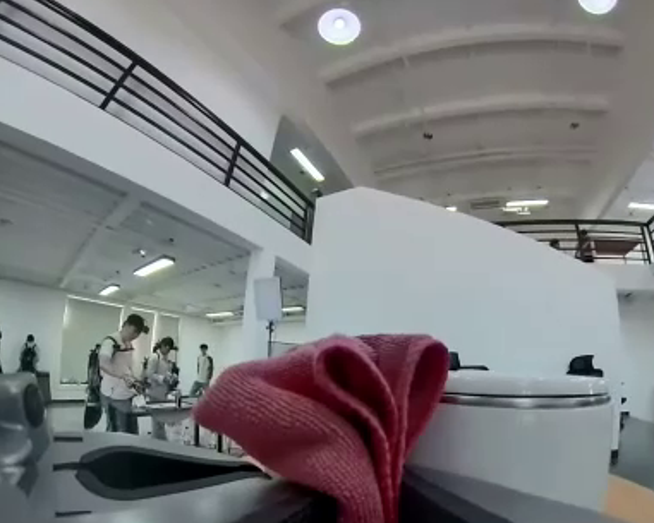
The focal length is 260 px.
Of the two, the point at 256,108 and the point at 414,330, which one is farther back?
=> point at 256,108
Need depth of the point at 512,114 from the camera. Measure in meters. Digits only.
=> 4.76
If you stretched a string from the point at 589,273 straight to the point at 256,108, how long would it be in meters? Digits only.
=> 4.93
